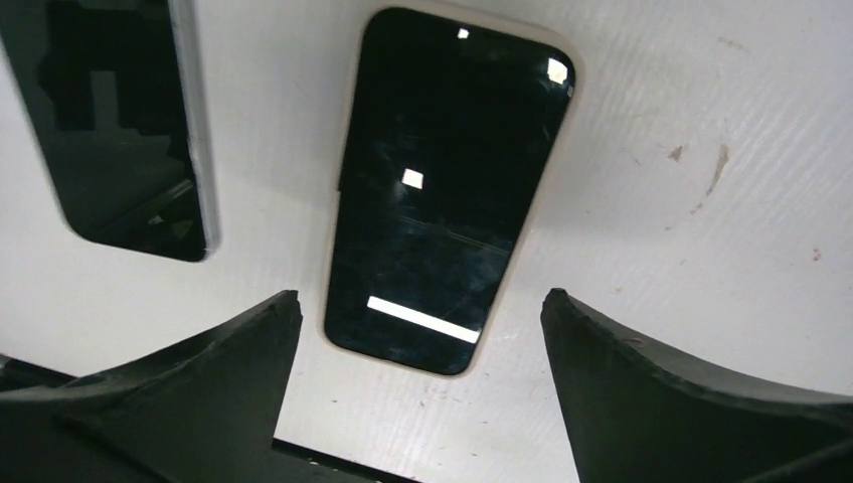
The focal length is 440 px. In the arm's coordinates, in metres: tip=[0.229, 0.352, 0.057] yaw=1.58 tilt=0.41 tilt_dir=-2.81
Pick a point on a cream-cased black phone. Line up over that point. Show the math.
Cream-cased black phone: at (448, 192)
Where the gripper would land: (433, 255)
Error right in the picture ≈ 0.005 m
Error up in the picture ≈ 0.028 m
Picture right, in the arm's axes = (cos(yaw), sin(yaw)) = (cos(1.58), sin(1.58)) = (-0.009, 1.000)
Picture up, in the arm's axes = (-sin(yaw), cos(yaw)) = (-1.000, -0.009)
Move = error right × picture right + error up × picture up = 0.005 × (-0.009, 1.000) + 0.028 × (-1.000, -0.009) = (-0.028, 0.005) m
Goal = tip + move = (0.229, 0.352) + (-0.028, 0.005) = (0.201, 0.357) m
Distance to move = √((-0.028)² + 0.005²) = 0.028 m
Lined up already (within 0.02 m)? 0.028 ≥ 0.02, so no
